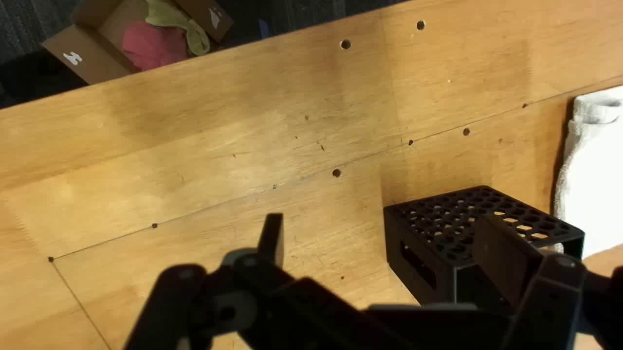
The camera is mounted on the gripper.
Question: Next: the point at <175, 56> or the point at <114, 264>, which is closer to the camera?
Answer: The point at <114, 264>

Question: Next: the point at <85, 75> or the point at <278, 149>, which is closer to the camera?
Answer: The point at <278, 149>

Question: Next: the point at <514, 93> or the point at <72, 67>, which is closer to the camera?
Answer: The point at <514, 93>

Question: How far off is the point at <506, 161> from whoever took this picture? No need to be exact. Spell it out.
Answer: Four hundred forty millimetres

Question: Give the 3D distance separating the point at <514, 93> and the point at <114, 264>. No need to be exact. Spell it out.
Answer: Four hundred eighty-one millimetres

